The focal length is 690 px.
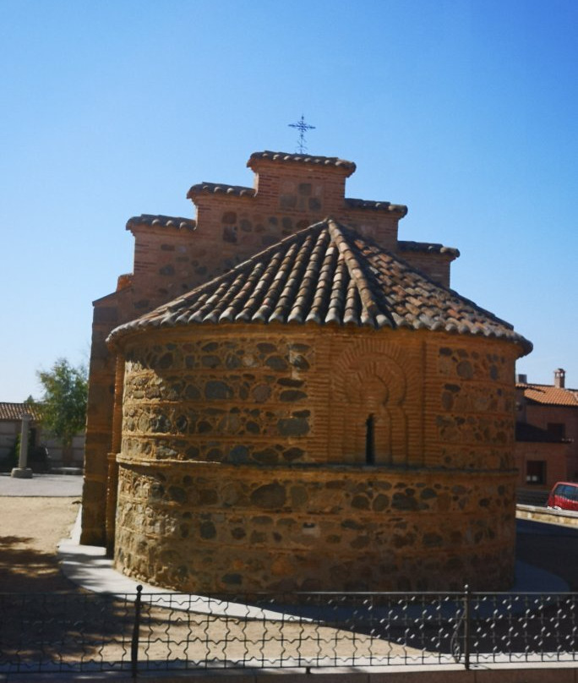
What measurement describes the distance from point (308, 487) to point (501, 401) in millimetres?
3246

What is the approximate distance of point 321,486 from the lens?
28.7 feet

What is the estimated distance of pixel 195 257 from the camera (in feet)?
41.7

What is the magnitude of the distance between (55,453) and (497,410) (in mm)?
36367

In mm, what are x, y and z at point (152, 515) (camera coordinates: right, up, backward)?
(-1907, -2426, -9617)

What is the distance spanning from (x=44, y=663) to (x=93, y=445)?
294 inches

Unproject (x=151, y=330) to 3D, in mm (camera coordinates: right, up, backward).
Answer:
(-1948, 162, -9766)

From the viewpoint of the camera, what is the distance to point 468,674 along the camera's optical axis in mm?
5969

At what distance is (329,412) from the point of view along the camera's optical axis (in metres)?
8.86

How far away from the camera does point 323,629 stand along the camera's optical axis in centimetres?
768

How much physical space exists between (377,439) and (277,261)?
3.44 m

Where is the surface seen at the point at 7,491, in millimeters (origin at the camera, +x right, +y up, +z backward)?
(-10549, -5615, -25766)

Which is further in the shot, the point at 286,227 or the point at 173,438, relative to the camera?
the point at 286,227

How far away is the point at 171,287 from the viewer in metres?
12.7

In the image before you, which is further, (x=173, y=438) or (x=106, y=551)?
(x=106, y=551)

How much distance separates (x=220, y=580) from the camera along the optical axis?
29.2 ft

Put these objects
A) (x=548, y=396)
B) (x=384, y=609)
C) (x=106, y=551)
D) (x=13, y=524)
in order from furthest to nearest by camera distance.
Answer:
(x=548, y=396), (x=13, y=524), (x=106, y=551), (x=384, y=609)

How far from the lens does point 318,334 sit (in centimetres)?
890

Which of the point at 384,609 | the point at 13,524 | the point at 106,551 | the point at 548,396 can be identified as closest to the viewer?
the point at 384,609

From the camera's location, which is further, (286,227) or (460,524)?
(286,227)

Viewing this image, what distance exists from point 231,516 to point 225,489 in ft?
1.12

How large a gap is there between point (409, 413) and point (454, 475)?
1.04 metres

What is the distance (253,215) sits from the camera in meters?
12.9
